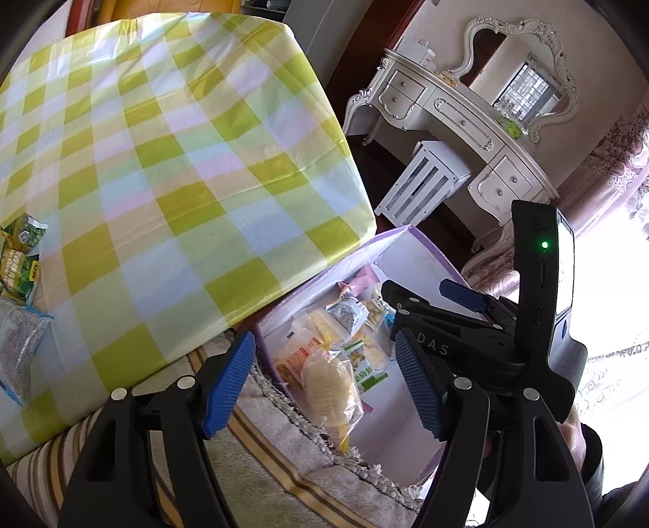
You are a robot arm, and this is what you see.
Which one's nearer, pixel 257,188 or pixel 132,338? Pixel 132,338.
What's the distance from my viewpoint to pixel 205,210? 0.216m.
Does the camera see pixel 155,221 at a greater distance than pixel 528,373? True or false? True.
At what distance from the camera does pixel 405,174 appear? 1.108m.
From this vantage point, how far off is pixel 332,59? 1.329m.
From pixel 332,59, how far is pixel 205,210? 1.837m.
